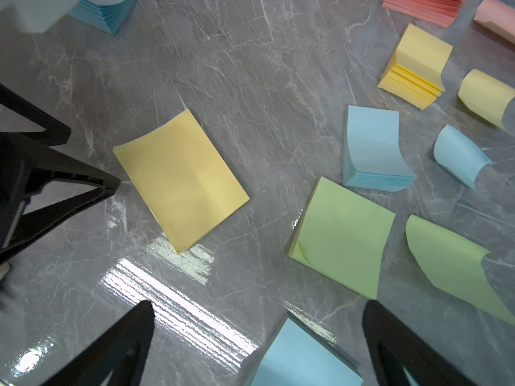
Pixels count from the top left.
> Relative to my gripper, is the loose green page located at (x=458, y=267) on the left or the right?
right
> With depth held fixed, what translation aligns the gripper with the curled yellow page located at (x=488, y=95)? Measure in inches.
9.5in to the right, then 2.7in up
> how much do i slide the jaws over and up or down so they're lined up on the curled blue page located at (x=459, y=153)
Measure in inches.
7.9in to the right, then 0.8in up
> Robot self-check: advance 6in in gripper direction; still short of the curled yellow page located at (x=488, y=95)?
yes
> How far does the hand need to go straight ahead to be even with the loose green page located at (x=458, y=267)? Measure in inches.
approx. 3.4in
